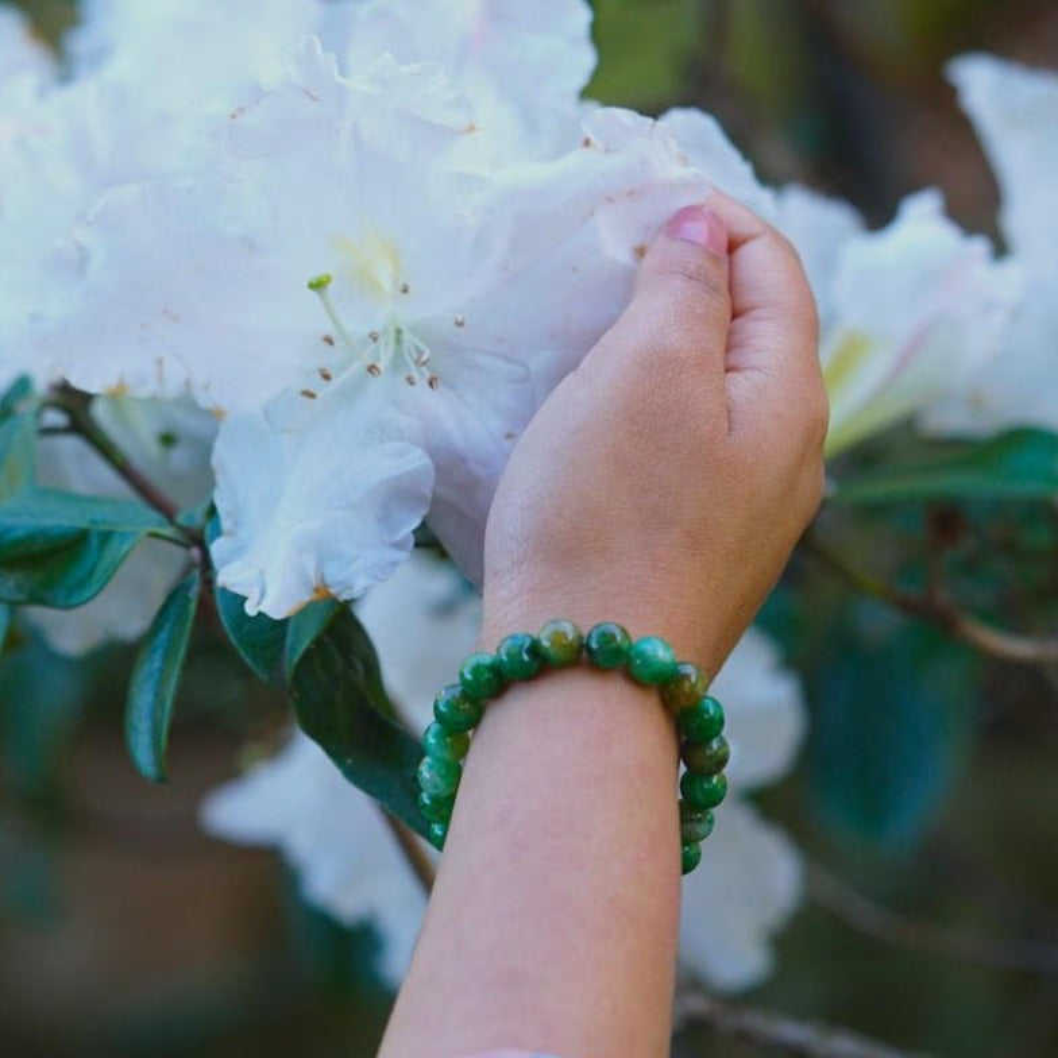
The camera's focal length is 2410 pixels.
The green bead bracelet at (601,656): how wide?

66 mm.

Would a 300 mm slot accommodate the white flower at (370,311) widthwise? Reply YES or NO.

YES.

